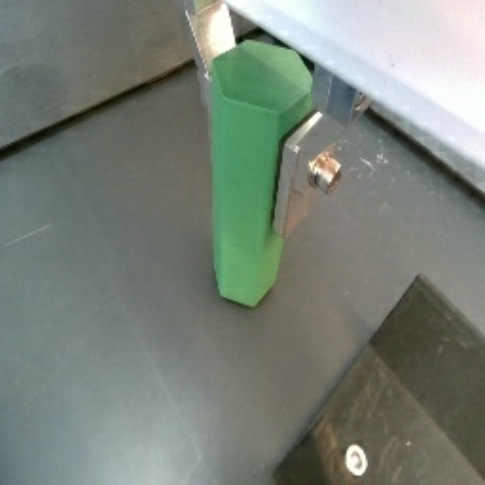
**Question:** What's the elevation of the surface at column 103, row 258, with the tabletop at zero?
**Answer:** It's 0.0 centimeters up.

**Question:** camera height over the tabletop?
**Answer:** It's 16.6 centimeters up.

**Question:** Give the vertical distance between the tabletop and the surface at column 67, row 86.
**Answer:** Its height is 1.9 centimeters.

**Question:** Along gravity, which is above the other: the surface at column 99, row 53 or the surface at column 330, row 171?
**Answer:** It's the surface at column 330, row 171.

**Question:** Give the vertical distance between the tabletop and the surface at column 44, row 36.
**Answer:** Its height is 4.3 centimeters.

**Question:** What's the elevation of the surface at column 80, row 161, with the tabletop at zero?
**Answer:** It's 0.0 centimeters up.

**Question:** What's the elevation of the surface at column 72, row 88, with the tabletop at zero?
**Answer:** It's 1.8 centimeters up.

